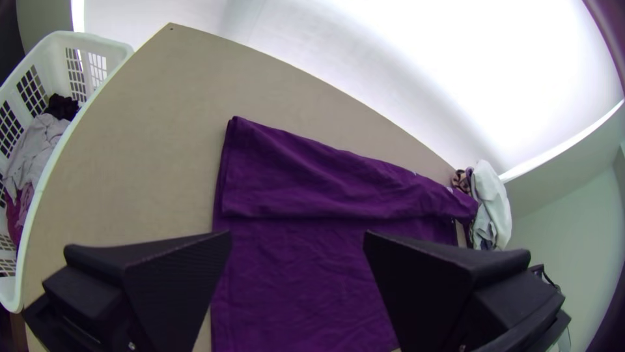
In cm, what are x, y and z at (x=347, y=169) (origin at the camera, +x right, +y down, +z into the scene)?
(8.8, -1.8, 38.5)

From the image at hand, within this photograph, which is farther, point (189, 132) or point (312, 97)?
point (312, 97)

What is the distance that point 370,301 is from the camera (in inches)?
12.63

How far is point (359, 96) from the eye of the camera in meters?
0.60

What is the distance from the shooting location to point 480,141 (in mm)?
646

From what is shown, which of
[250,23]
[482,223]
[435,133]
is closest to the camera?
[250,23]

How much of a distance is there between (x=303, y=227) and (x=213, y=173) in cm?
14.9

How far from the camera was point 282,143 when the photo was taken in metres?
0.34

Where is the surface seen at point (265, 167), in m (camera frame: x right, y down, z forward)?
(-0.045, -0.018, 0.320)

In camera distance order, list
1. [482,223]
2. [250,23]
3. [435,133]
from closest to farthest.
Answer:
[250,23] → [482,223] → [435,133]

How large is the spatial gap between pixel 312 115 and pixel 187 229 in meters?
0.30

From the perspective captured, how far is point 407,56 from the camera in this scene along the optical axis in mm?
449

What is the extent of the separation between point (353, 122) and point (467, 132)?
1.690 ft

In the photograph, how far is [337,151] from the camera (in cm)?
38.4

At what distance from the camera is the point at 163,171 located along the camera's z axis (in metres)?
0.26

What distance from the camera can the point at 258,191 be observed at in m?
0.30

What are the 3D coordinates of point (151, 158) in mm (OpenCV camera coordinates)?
(-198, -29, 259)

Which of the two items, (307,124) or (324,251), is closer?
(324,251)

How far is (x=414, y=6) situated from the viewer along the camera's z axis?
1.064ft

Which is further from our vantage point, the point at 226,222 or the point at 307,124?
the point at 307,124

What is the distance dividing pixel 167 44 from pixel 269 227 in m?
0.40

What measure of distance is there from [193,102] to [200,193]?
153 mm

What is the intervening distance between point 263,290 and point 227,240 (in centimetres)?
19.6
